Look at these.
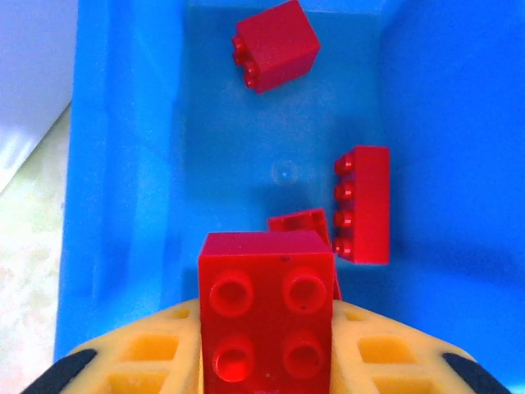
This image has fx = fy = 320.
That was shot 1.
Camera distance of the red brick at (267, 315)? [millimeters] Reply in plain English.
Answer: The red brick at (267, 315) is at a depth of 73 millimetres.
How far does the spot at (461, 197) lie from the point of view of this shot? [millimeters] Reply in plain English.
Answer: The distance from the camera to the spot at (461, 197) is 135 millimetres.
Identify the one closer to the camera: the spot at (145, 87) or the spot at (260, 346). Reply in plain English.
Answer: Between the spot at (145, 87) and the spot at (260, 346), the lens is nearest to the spot at (260, 346).
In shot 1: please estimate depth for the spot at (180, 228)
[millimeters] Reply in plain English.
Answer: The z-distance from the camera to the spot at (180, 228) is 193 millimetres.
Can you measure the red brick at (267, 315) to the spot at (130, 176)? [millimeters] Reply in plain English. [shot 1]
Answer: The segment joining the red brick at (267, 315) and the spot at (130, 176) has a length of 73 millimetres.
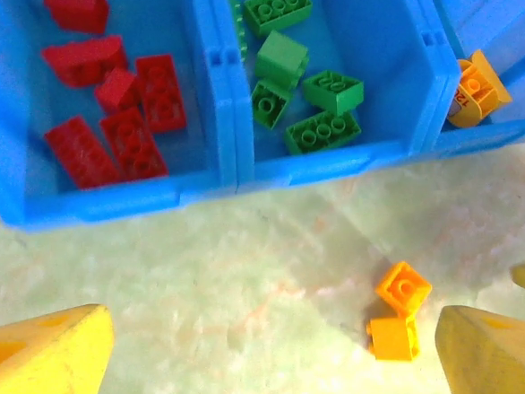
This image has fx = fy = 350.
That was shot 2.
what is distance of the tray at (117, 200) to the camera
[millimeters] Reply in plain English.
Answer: The distance between the camera and the tray at (117, 200) comes out to 238 millimetres.
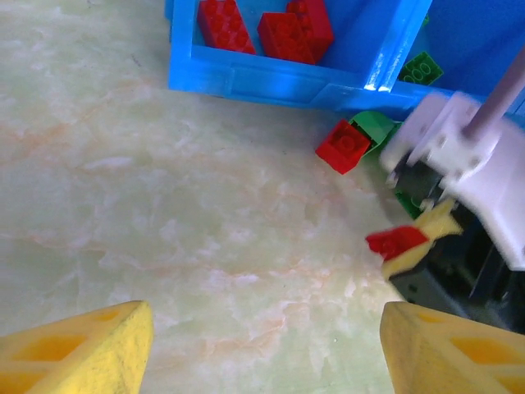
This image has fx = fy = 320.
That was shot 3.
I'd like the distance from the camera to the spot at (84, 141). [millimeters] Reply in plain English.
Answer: The z-distance from the camera to the spot at (84, 141) is 220 millimetres.
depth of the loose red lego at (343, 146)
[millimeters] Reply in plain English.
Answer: Along the camera's viewing axis, the loose red lego at (343, 146) is 267 millimetres out.
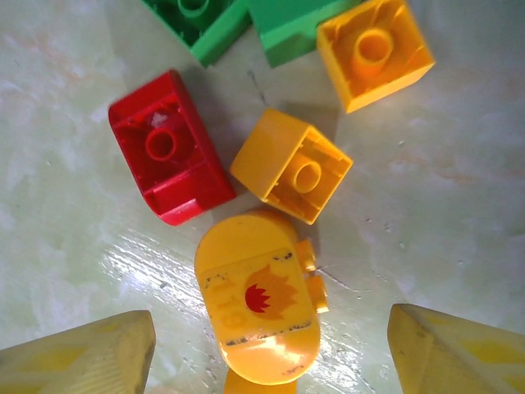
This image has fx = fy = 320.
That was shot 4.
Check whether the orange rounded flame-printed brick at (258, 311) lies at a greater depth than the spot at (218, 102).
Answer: nope
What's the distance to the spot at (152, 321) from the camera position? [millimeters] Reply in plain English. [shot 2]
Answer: The distance between the camera and the spot at (152, 321) comes out to 274 millimetres.
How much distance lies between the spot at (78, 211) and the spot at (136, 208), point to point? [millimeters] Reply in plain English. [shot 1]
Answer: The distance of the spot at (78, 211) from the spot at (136, 208) is about 33 millimetres.
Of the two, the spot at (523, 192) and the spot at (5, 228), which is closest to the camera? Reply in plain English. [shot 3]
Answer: Of the spot at (523, 192) and the spot at (5, 228), nearest the camera position is the spot at (523, 192).
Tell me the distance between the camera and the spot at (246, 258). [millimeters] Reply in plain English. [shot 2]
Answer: Seen from the camera, the spot at (246, 258) lies at a depth of 298 millimetres.
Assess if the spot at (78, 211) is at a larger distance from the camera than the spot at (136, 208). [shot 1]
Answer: nope
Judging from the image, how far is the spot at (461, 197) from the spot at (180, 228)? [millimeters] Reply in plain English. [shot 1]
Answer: From the spot at (461, 197) to the spot at (180, 228) it is 147 millimetres.
